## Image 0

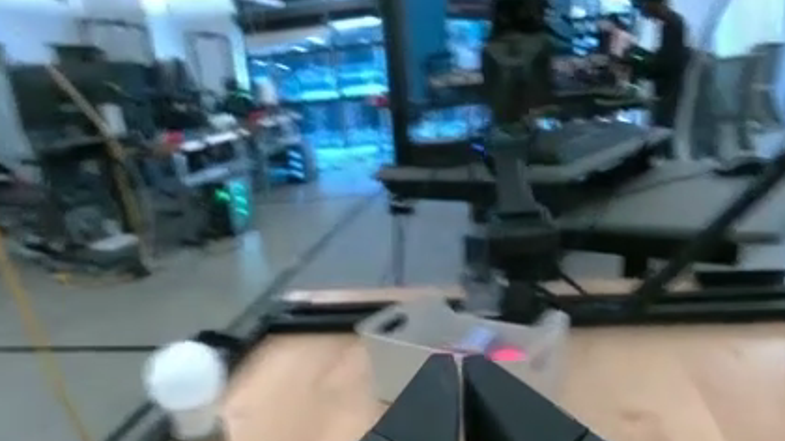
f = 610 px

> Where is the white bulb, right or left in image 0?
left
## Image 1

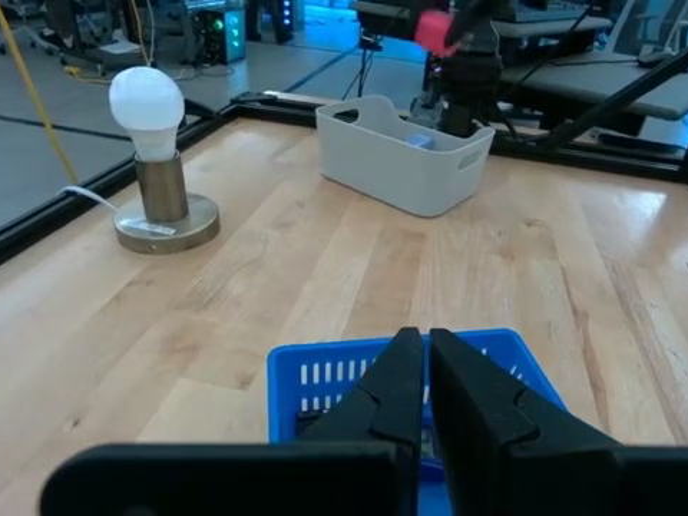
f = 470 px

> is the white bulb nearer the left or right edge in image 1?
left
